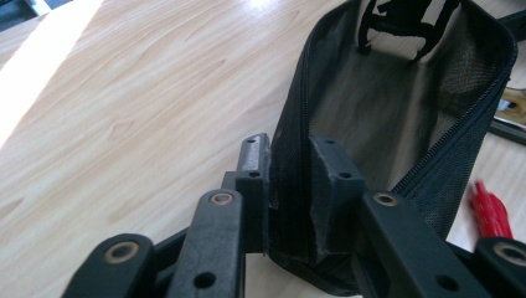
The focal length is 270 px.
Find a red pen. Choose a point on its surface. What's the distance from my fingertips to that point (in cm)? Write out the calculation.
Where the fingertips would meet: at (285, 167), depth ≈ 11.4 cm
Red pen: at (486, 204), depth ≈ 15.5 cm
Forward = object depth - fingertip depth = 15.5 - 11.4 = 4.1 cm
Right of the fingertips ≈ 12.0 cm
Down from the fingertips ≈ 2.4 cm
Distance = √(forward² + right² + down²) = √(4.1² + 12.0² + 2.4²) = 12.9 cm
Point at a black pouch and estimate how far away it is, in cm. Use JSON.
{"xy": [405, 107], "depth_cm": 20.4}
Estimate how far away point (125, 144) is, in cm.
19.5
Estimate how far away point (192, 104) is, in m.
0.212
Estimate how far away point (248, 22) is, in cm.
26.2
